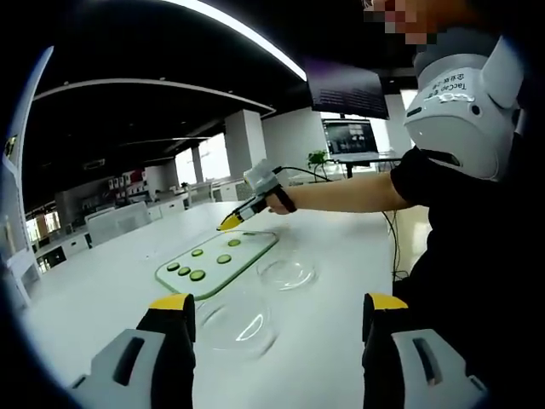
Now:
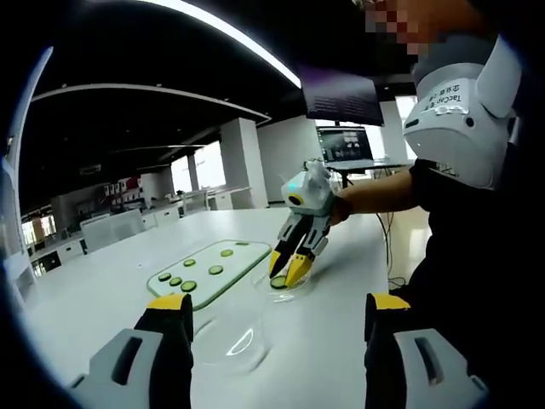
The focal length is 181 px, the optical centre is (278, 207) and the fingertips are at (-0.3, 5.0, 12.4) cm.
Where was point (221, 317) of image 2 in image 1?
[230, 304]
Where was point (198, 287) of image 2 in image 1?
[207, 276]
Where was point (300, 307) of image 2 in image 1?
[305, 295]
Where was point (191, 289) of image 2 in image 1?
[200, 278]
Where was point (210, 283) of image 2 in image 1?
[219, 272]
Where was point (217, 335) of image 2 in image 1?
[226, 321]
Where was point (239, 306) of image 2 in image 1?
[248, 293]
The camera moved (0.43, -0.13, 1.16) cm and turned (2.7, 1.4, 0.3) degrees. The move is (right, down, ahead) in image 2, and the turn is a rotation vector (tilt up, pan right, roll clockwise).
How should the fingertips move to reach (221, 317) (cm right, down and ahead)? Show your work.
Same point in image 1: (230, 304)
Lens distortion: too large to triangulate
Estimated depth ≈ 21.5 cm
Right of the camera ≈ -8.1 cm
Down from the camera ≈ 15.8 cm
Offset = (right, down, depth) - fingertips = (-8.1, 15.8, 21.5) - (-0.3, 5.0, 12.4) = (-7.8, 10.8, 9.1) cm
Between the fingers? no
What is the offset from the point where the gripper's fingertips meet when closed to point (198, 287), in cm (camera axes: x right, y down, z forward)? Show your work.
Same point in image 1: (207, 276)
Lens distortion: too large to triangulate
Estimated depth ≈ 28.5 cm
Right of the camera ≈ -14.6 cm
Down from the camera ≈ 14.7 cm
Offset = (right, down, depth) - fingertips = (-14.6, 14.7, 28.5) - (-0.3, 5.0, 12.4) = (-14.3, 9.7, 16.1) cm
Between the fingers? no
